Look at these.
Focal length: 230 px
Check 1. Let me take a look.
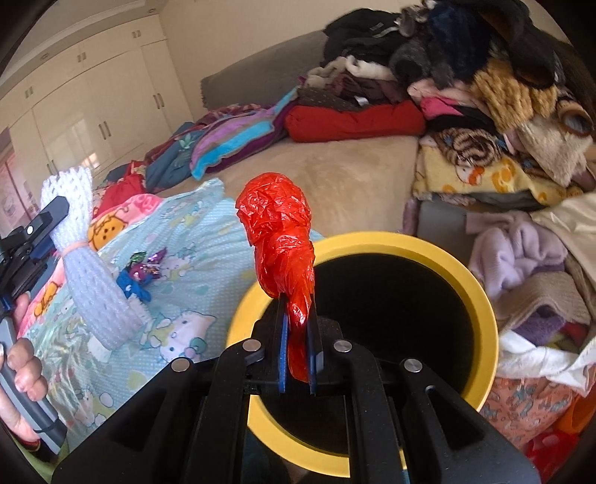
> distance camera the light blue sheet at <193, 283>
The camera is 33.8 cm from the light blue sheet at <193, 283>.
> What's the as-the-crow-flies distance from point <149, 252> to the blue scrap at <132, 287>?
About 15.6 cm apart.
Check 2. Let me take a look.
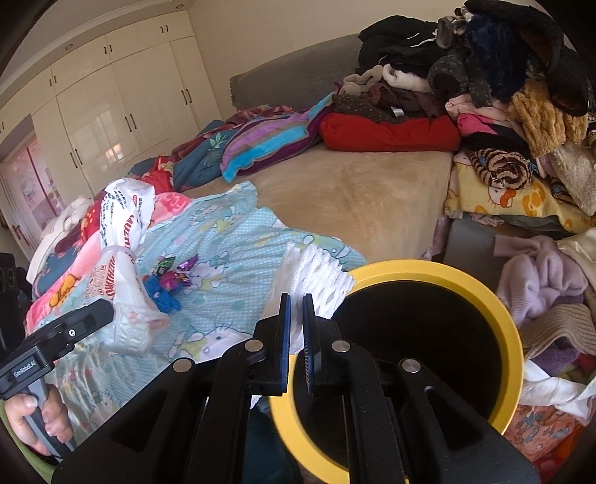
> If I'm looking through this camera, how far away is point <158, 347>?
Approximately 28.2 cm.
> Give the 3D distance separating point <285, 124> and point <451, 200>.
~68.0 cm
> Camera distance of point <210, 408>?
Somewhere near 4.7 cm.
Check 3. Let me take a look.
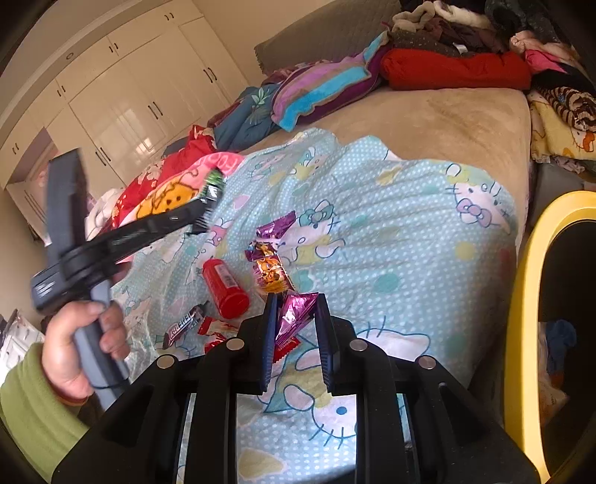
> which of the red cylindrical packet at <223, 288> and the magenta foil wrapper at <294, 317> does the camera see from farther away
It would be the red cylindrical packet.
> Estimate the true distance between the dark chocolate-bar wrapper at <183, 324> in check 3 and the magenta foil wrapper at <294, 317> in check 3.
~17.8 cm
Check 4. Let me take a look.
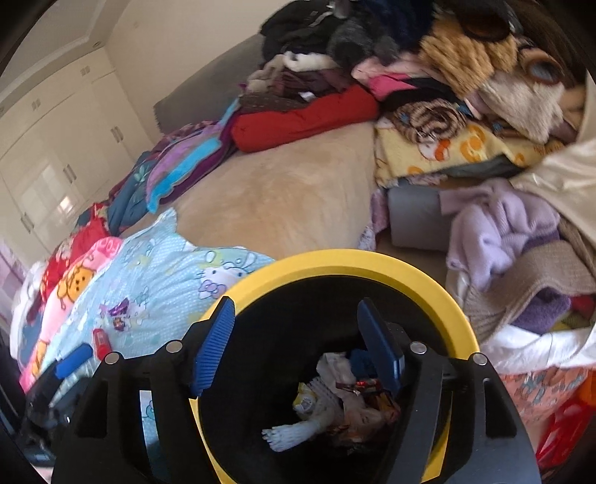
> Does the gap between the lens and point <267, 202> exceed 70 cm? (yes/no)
no
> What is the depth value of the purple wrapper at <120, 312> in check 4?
Roughly 32.7 cm from the viewpoint.
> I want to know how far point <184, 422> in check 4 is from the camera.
I'd say 4.1 cm.
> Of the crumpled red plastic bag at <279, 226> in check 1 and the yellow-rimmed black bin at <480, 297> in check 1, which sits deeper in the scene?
The yellow-rimmed black bin is the more distant one.
